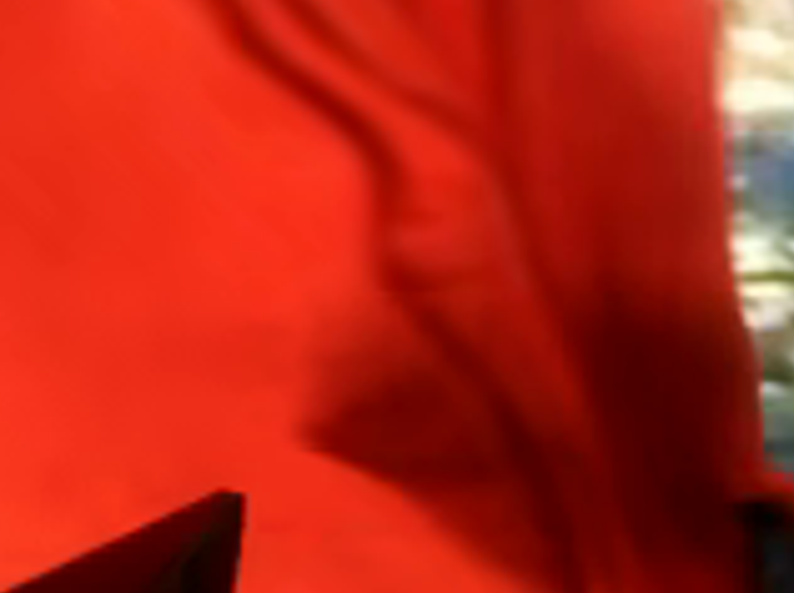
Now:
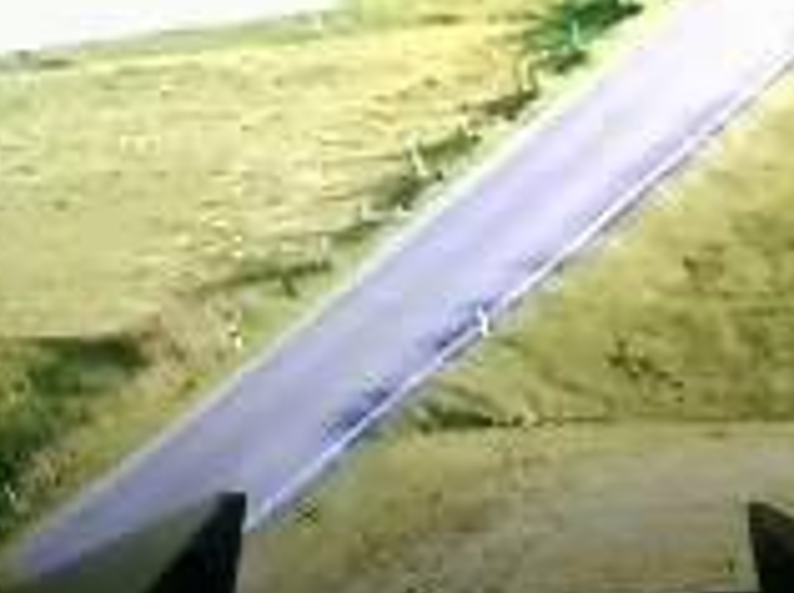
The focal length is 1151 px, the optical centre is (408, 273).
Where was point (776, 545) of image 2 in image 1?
on the gripper
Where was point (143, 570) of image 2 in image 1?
on the gripper
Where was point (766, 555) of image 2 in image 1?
on the gripper
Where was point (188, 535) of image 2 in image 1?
on the gripper
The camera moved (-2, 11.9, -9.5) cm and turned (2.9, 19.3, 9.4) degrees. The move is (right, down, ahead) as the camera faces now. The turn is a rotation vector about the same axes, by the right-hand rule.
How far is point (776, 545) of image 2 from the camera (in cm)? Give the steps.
Match in image 1: it moves with the camera, so can't triangulate
Estimated depth ≈ 14.9 cm
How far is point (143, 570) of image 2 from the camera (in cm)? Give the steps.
Match in image 1: it moves with the camera, so can't triangulate
Estimated depth ≈ 13.1 cm
